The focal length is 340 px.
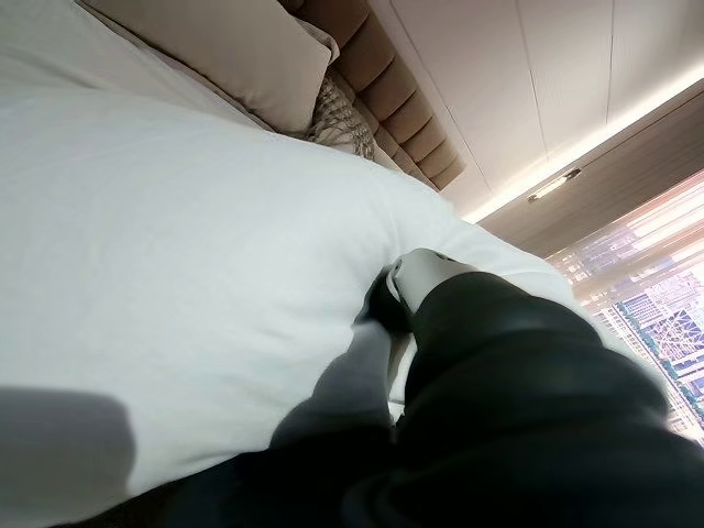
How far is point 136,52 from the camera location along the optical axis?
577 mm

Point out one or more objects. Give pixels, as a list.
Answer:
- beige pillow [226,50]

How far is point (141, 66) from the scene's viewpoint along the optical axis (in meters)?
0.547

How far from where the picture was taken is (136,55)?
1.852 ft

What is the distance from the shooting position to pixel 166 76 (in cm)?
60.7

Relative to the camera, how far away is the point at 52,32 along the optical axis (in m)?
0.430

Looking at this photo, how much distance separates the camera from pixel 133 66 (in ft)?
1.723
